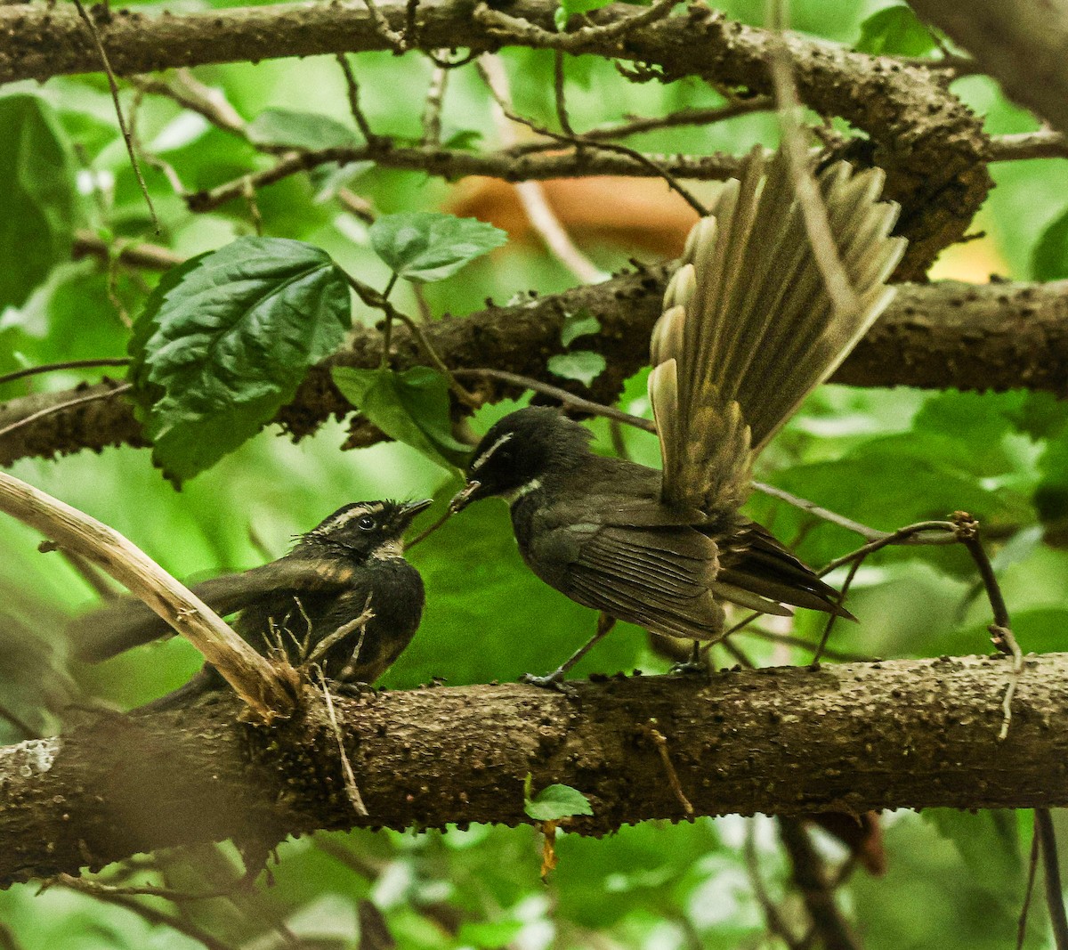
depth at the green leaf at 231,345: 46 cm
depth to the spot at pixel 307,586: 45 cm
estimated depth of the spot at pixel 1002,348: 57 cm
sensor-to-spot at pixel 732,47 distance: 52 cm
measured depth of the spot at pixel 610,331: 55 cm
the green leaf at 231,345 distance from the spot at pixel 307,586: 7 cm
